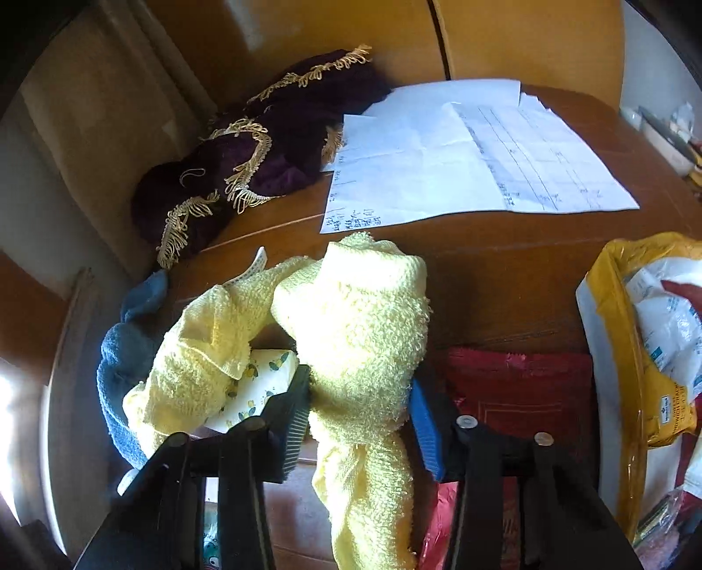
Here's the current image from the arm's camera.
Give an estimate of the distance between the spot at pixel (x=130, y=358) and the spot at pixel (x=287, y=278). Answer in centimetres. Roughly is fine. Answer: 18 centimetres
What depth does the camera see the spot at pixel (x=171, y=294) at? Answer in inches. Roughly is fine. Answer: 10 inches
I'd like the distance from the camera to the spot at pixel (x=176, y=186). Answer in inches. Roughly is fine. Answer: 9 inches
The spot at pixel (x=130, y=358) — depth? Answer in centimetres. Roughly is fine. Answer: 18 centimetres
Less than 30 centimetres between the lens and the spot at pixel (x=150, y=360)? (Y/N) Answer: Y
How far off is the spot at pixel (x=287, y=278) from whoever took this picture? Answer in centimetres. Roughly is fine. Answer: 14 centimetres
